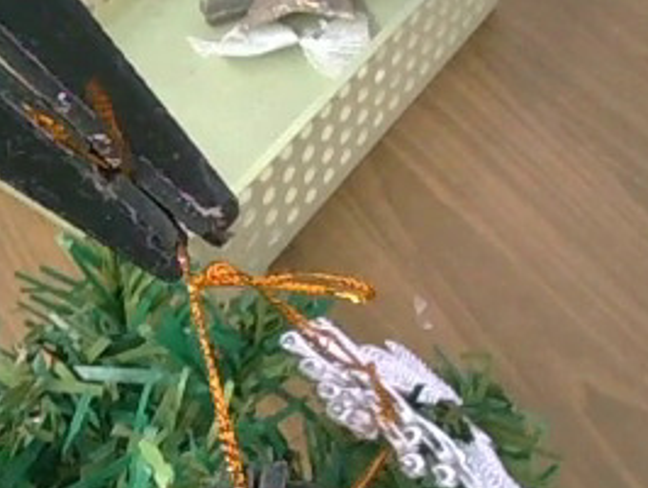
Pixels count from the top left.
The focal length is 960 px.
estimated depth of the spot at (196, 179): 104 millimetres.
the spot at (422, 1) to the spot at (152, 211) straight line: 372 millimetres.
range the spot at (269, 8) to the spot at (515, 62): 144 millimetres.
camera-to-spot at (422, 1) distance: 453 millimetres.
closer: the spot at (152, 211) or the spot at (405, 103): The spot at (152, 211).
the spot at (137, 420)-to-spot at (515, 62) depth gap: 412 millimetres.
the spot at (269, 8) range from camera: 552 millimetres.
